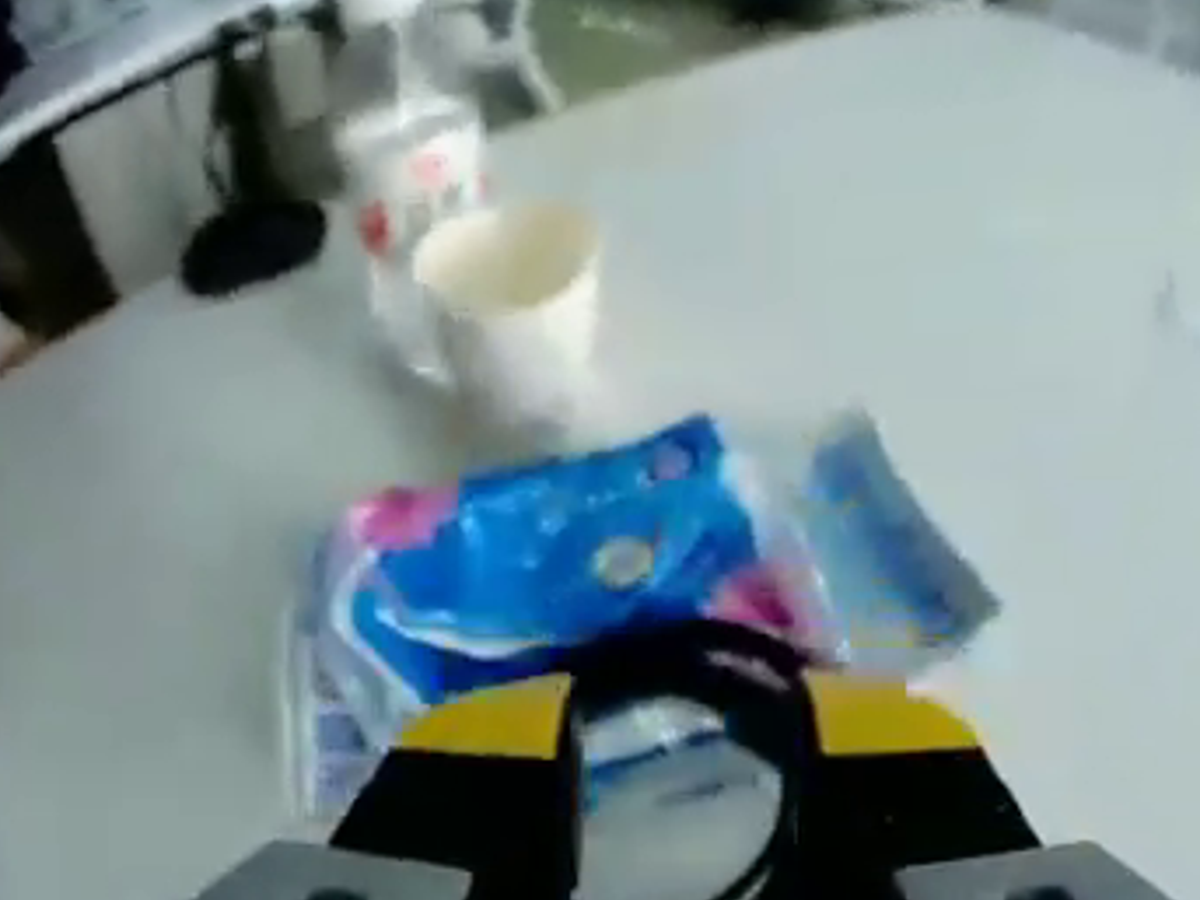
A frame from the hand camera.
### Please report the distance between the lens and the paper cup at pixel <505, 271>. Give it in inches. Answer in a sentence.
The camera sees the paper cup at pixel <505, 271> at a depth of 10.6in.

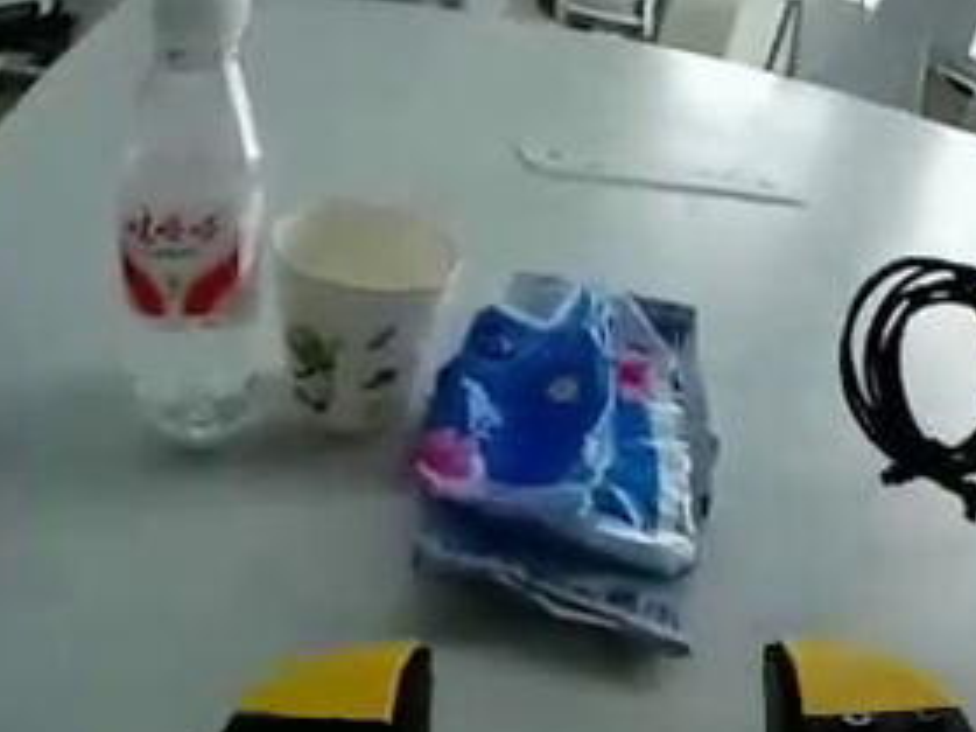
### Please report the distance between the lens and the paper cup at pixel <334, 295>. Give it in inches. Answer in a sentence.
The camera sees the paper cup at pixel <334, 295> at a depth of 9.7in.

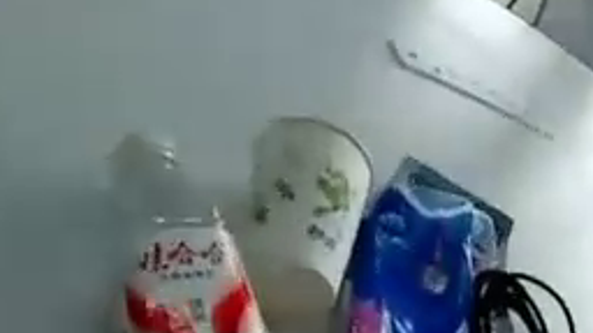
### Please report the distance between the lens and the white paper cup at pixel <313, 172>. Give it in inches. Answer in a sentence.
The camera sees the white paper cup at pixel <313, 172> at a depth of 8.6in.

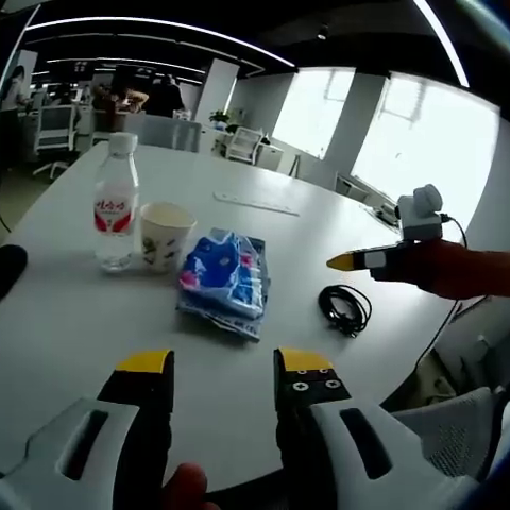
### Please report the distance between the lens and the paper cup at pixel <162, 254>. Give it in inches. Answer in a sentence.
The camera sees the paper cup at pixel <162, 254> at a depth of 11.0in.

